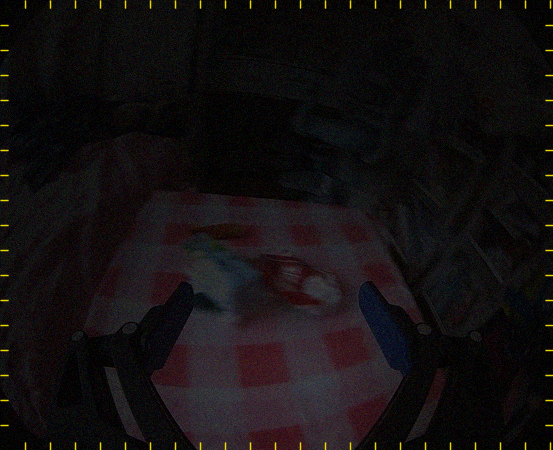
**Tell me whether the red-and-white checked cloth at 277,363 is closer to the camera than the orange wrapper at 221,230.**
yep

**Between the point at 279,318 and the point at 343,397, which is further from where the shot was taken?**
the point at 279,318

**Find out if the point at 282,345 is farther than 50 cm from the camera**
nope

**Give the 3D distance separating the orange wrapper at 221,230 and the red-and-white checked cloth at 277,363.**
21.9 cm

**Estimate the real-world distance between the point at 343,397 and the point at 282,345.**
10.1 cm

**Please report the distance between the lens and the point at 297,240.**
37.4 cm

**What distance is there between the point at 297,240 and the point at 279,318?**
15.6 cm

